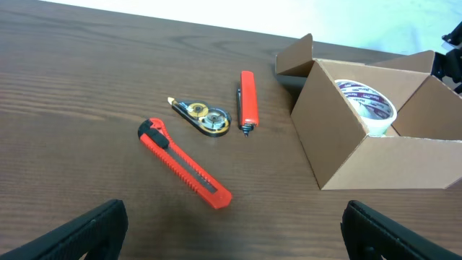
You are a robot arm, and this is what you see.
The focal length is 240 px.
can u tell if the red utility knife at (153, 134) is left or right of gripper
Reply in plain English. For the red utility knife at (153, 134), it's left.
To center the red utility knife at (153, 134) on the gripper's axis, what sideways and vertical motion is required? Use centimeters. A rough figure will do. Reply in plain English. Shift 9 cm left and 5 cm down.
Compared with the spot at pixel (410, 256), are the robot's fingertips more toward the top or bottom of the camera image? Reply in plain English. The robot's fingertips are closer to the top edge than the spot at pixel (410, 256).
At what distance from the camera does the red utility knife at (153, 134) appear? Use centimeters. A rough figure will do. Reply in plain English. Around 28 cm.
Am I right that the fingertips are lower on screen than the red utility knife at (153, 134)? Yes.
